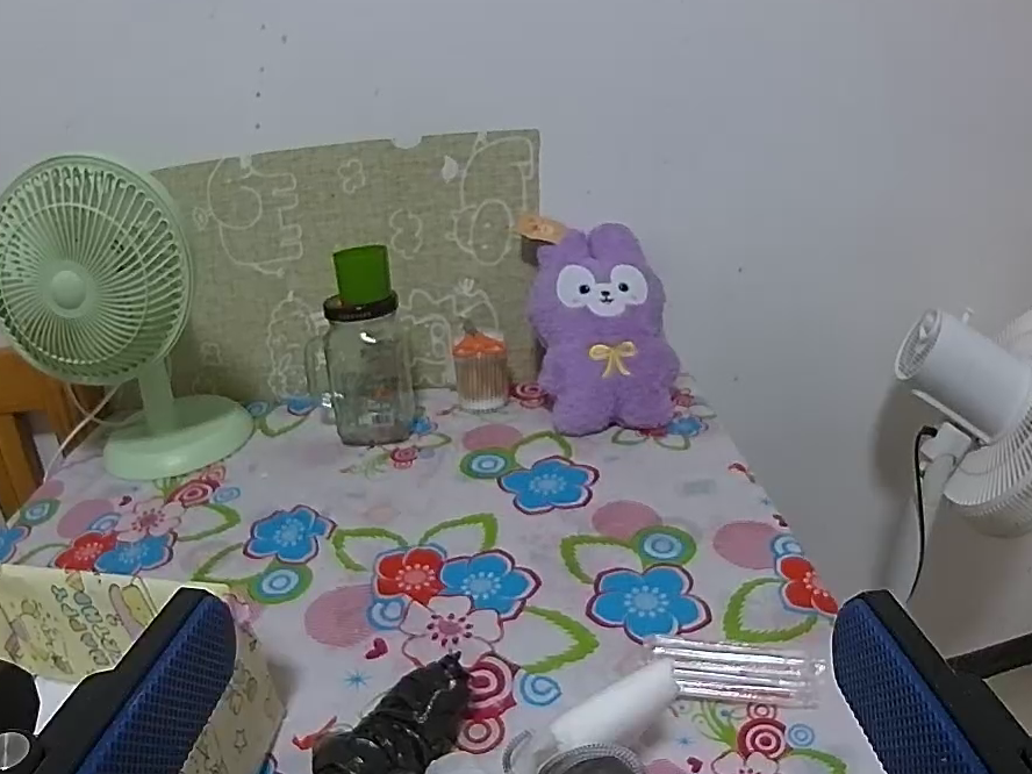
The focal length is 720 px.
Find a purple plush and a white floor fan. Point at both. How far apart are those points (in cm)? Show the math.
Purple plush: at (606, 334), depth ≈ 68.4 cm
White floor fan: at (1018, 398), depth ≈ 66.0 cm
Gap in the image plane ≈ 46.9 cm
Depth gap = 68.4 - 66.0 = 2.4 cm
Total distance = sqrt(gap in the image plane^2 + depth gap^2) = sqrt(46.9^2 + 2.4^2) = 47.0 cm
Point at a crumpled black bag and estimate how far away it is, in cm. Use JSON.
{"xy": [396, 729], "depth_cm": 32.3}
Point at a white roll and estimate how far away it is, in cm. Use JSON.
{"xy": [617, 706], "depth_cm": 27.6}
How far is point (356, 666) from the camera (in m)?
0.41
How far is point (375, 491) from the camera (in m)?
0.61
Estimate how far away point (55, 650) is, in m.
0.35
